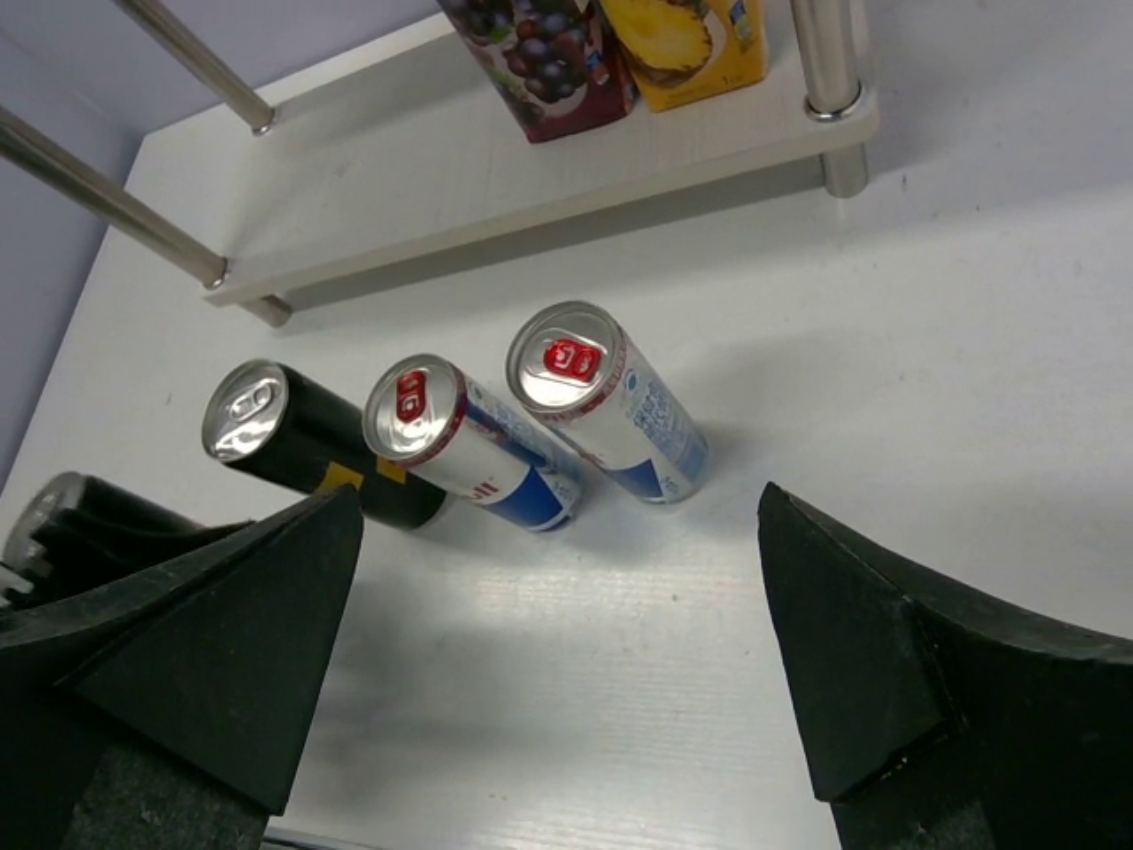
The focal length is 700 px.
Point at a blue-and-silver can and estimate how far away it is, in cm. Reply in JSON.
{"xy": [434, 424], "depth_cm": 29.9}
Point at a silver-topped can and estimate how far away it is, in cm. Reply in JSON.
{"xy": [579, 376], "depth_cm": 27.6}
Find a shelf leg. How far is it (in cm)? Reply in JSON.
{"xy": [824, 27], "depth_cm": 31.1}
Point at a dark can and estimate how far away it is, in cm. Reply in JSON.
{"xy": [277, 425], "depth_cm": 32.4}
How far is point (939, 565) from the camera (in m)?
0.315
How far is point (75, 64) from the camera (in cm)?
77.5
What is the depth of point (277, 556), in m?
0.110
